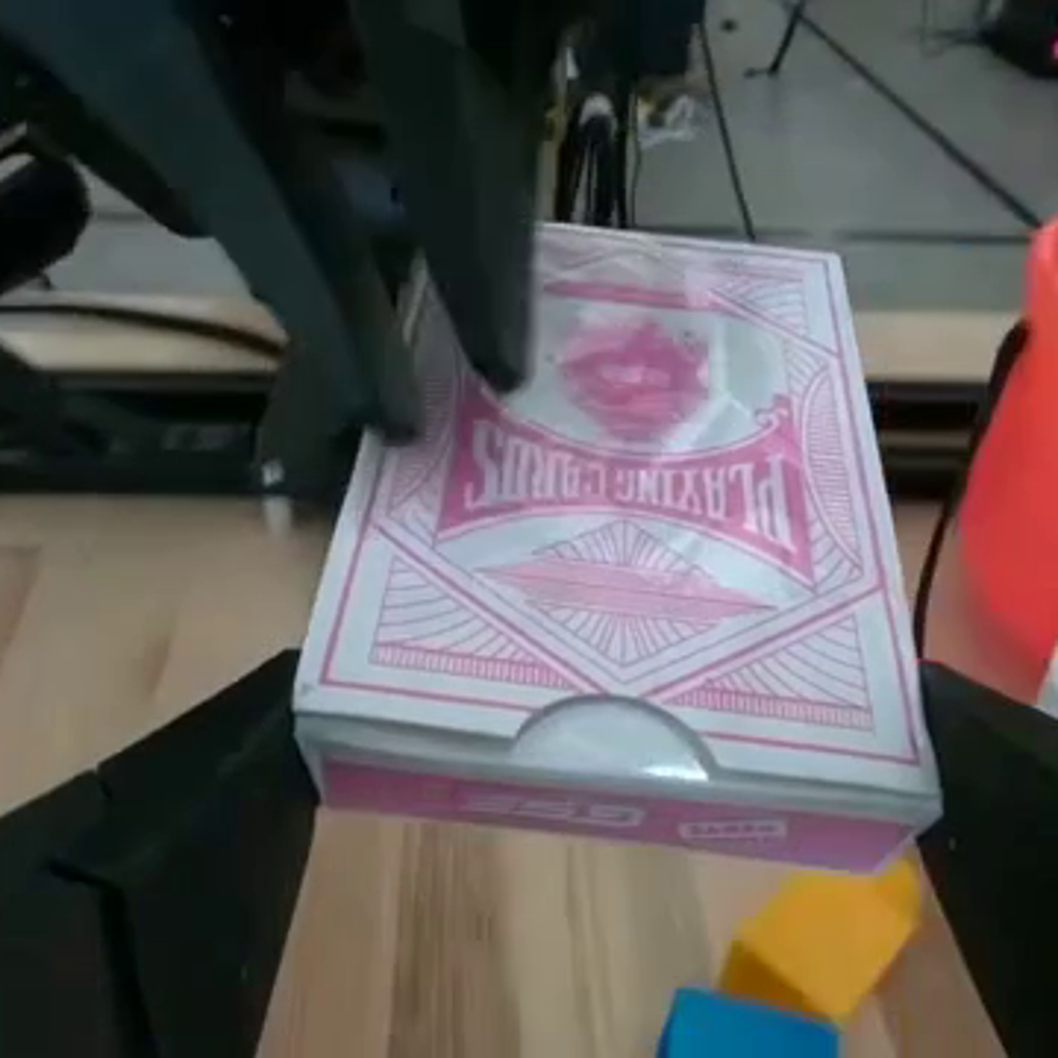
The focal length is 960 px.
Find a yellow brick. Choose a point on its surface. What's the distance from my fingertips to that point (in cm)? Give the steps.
Where the fingertips would meet: pixel (613, 695), depth: about 10.9 cm
Yellow brick: pixel (818, 944), depth: about 23.8 cm
Forward = object depth - fingertip depth = 23.8 - 10.9 = 12.9 cm
Right of the fingertips: about 6.4 cm
Down from the fingertips: about 8.4 cm
Total distance = sqrt(forward^2 + right^2 + down^2) = sqrt(12.9^2 + 6.4^2 + 8.4^2) = 16.7 cm
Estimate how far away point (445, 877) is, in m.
0.282
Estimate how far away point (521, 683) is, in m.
0.096
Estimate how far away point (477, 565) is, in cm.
10.5
